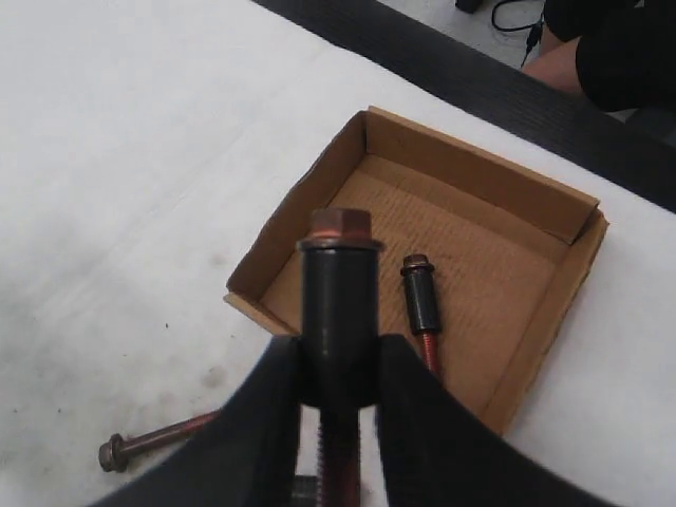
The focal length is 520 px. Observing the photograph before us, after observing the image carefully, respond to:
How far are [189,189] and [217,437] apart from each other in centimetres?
31.6

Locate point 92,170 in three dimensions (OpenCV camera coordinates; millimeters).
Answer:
(-185, -44, 391)

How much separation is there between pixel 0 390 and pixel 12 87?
0.261 m

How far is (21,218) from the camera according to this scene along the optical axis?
37.8 centimetres

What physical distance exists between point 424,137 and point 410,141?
0.039 ft

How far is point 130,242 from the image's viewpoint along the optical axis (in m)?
0.358

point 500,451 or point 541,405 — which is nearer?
point 500,451

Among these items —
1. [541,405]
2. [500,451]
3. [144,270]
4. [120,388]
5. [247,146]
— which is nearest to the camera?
[500,451]

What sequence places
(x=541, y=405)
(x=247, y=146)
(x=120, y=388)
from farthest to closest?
(x=247, y=146)
(x=120, y=388)
(x=541, y=405)

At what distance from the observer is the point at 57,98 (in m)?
0.429

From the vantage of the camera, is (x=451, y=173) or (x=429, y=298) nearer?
(x=429, y=298)

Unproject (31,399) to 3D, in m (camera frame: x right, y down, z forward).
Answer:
(-0.186, 0.104, 0.315)

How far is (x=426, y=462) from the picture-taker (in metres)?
0.070

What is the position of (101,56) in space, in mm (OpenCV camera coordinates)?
(-203, -148, 446)

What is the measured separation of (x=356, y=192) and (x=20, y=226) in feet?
0.797

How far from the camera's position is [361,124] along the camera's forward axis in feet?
1.131

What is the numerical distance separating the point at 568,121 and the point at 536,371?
19.2 centimetres

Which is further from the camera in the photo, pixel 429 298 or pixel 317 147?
pixel 317 147

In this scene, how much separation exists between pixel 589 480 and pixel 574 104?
0.243 metres

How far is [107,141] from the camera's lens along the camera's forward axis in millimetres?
402

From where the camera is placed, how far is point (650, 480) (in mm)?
259

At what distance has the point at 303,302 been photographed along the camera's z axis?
116 mm

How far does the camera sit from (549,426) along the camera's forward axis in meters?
0.276
